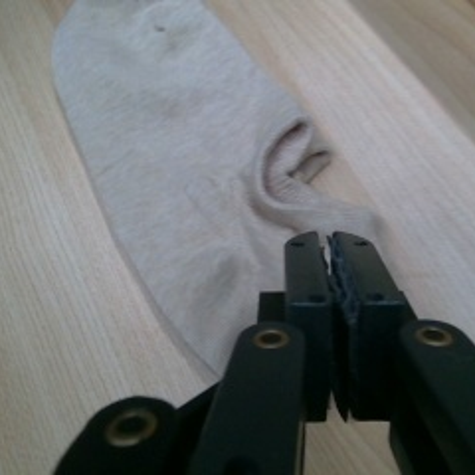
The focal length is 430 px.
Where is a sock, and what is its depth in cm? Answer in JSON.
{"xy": [167, 149], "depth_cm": 17.2}
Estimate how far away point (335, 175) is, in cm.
16.5
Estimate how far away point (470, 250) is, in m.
0.153
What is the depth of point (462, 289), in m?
0.148
